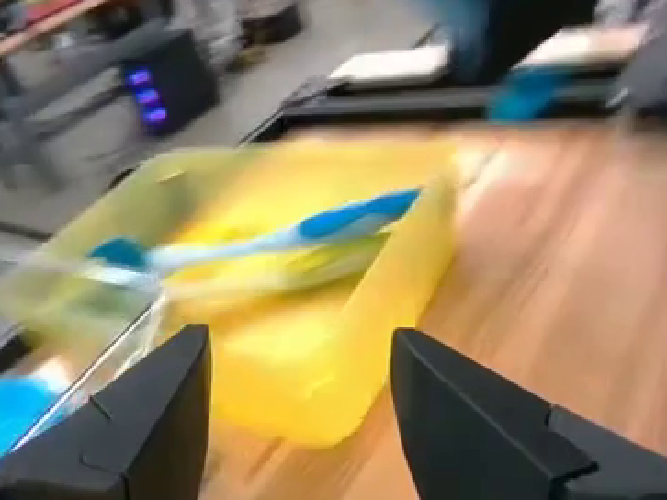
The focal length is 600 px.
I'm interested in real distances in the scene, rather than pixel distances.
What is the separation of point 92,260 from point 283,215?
15.5 cm

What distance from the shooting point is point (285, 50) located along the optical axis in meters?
4.350

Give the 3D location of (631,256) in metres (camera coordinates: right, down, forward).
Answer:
(0.156, 0.004, 0.338)

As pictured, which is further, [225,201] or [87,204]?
[87,204]

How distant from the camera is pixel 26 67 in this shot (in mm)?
3590

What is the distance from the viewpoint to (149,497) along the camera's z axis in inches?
2.49

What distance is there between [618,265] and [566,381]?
85mm

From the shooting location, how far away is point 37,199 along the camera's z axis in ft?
10.905

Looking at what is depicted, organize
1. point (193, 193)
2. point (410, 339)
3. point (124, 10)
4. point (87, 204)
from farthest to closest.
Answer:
point (124, 10), point (87, 204), point (193, 193), point (410, 339)

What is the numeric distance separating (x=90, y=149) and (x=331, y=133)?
3.597 m

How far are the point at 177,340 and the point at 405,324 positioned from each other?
239 millimetres

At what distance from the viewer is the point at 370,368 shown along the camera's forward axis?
0.960 feet

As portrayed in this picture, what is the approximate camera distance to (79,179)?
3422 millimetres

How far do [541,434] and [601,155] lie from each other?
0.397 meters

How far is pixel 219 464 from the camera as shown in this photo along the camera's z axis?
0.291 m

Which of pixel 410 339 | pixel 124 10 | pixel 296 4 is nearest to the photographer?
pixel 410 339

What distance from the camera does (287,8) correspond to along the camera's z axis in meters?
4.550

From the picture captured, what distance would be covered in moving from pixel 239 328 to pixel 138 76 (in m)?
3.385

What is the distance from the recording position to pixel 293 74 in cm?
385.3

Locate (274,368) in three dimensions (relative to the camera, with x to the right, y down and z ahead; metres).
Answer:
(-0.027, 0.052, 0.262)

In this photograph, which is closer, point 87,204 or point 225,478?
point 225,478

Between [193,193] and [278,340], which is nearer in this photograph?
[278,340]

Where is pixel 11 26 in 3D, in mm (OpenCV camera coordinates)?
(-1845, -1284, 3194)
